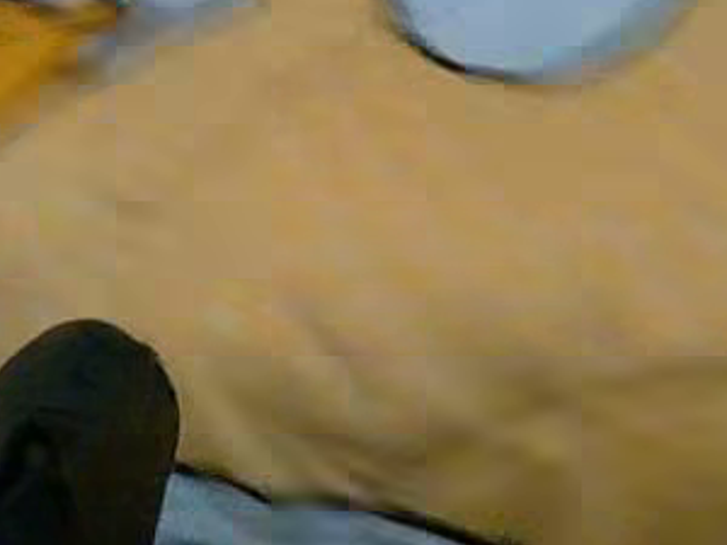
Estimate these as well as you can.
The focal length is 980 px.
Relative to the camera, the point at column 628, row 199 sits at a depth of 31.5 cm.
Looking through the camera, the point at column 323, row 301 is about 32.5 cm away.
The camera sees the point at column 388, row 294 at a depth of 31.7 cm.
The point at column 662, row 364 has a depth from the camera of 29.5 cm.
